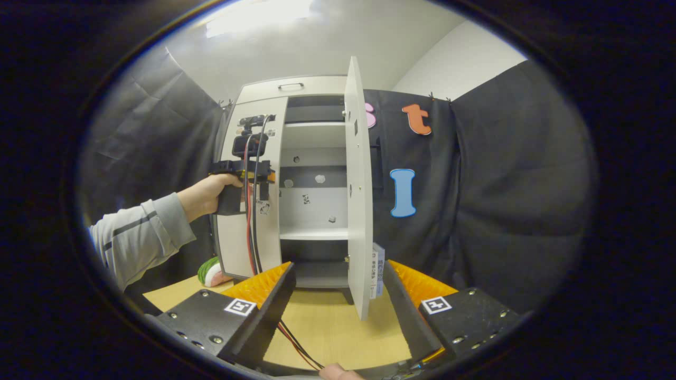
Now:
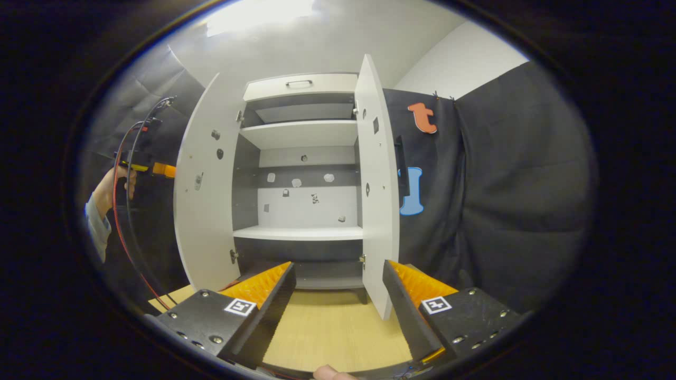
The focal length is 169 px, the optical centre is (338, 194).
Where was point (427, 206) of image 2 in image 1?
[420, 208]
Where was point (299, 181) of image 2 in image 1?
[291, 182]
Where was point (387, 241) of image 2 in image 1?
[364, 241]
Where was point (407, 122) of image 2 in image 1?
[402, 123]
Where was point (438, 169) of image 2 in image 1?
[431, 171]
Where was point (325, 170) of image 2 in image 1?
[317, 171]
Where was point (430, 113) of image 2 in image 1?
[424, 114]
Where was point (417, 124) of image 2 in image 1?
[411, 126]
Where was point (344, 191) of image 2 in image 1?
[335, 192]
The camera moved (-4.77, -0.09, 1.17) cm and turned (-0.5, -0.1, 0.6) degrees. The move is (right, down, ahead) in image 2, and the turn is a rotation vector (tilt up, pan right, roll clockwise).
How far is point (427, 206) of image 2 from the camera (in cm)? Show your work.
In image 1: (420, 208)
Lens distortion: too large to triangulate
Depth ~ 97.7 cm
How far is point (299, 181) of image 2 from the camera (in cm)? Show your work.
In image 1: (291, 182)
Lens distortion: small
With the camera's turn undone = (291, 182) rotated by (0.5, 0.1, -0.6) degrees = (291, 181)
Disparity in x = 291 - 299 = -8 px, too small to triangulate
Depth ~ 88.7 cm
